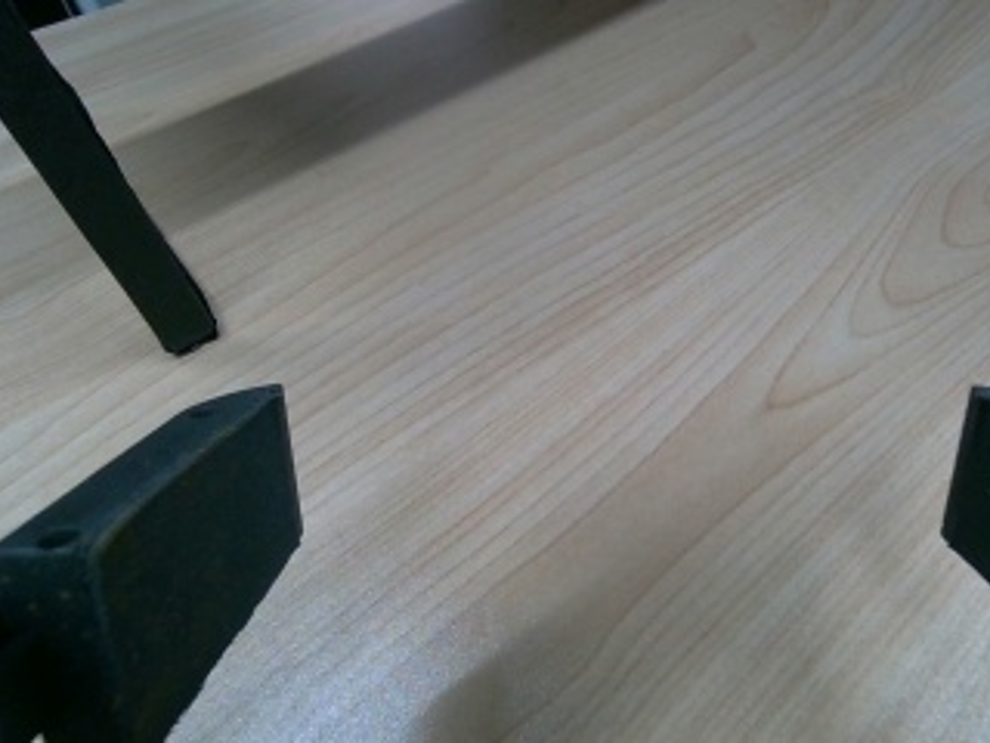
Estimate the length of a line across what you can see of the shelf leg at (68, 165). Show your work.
Physical size ≈ 2.1 cm
Edges: (48, 180), (103, 140)
Size in pixels = √((103 - 48)² + (180 - 140)²) = 68 px
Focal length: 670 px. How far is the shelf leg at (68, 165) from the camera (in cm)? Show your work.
Depth = focal length × physical size / size in pixels = 670 × 2.1 / 68 = 20.7 cm
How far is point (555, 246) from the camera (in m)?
0.290
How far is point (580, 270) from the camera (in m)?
0.278
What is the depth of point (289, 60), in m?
0.444
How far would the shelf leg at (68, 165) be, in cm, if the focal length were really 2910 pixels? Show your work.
Depth = focal length × physical size / size in pixels = 2910 × 2.1 / 68 = 89.9 cm
